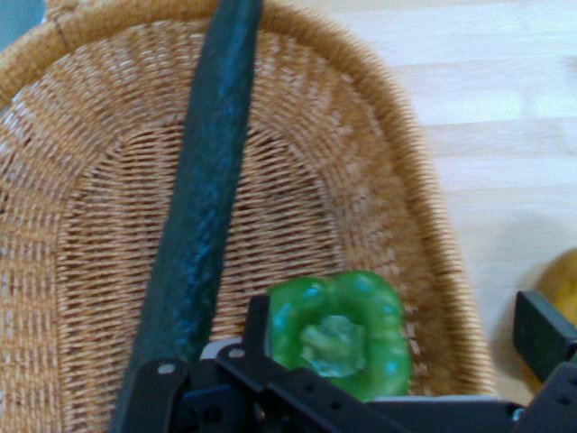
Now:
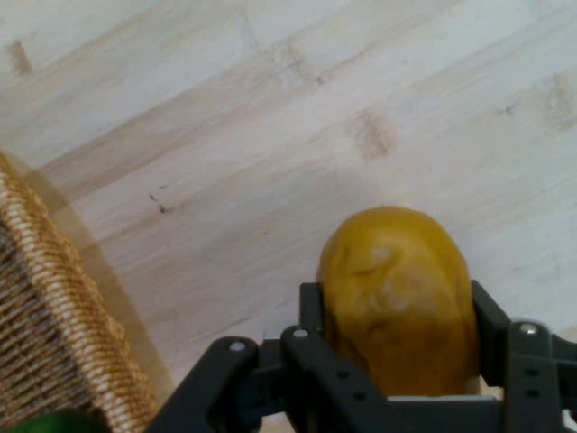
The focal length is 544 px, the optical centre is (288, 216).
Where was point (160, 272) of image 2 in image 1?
hidden
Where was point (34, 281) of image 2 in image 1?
[427, 187]
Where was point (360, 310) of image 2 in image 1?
out of view
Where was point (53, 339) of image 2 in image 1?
[328, 245]
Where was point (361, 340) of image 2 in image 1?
out of view
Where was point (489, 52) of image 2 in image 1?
out of view
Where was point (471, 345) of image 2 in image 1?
out of view
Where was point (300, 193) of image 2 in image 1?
[537, 218]
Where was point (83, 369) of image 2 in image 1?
[447, 250]
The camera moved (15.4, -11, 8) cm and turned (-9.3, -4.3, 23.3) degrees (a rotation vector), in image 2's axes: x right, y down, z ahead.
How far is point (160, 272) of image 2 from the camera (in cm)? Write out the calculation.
In image 1: hidden, so can't triangulate
Depth by eye ≈ 25.7 cm
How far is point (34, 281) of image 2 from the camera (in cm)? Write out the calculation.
In image 1: (427, 187)
Lens distortion: small
With the camera's turn undone = (427, 187) rotated by (9.3, 4.3, -23.3) degrees = (433, 33)
Shift in x = 433 - 34 = 399 px
Pixels from centre = 433 - 288 = 145 px
Depth = (focal length · move right - pixels from centre · move ahead) / shift = (544 · 15.4 - 145 · 8) / 399 = (8377.6 - 1160) / 399 = 7217.6 / 399 = 18.1 cm
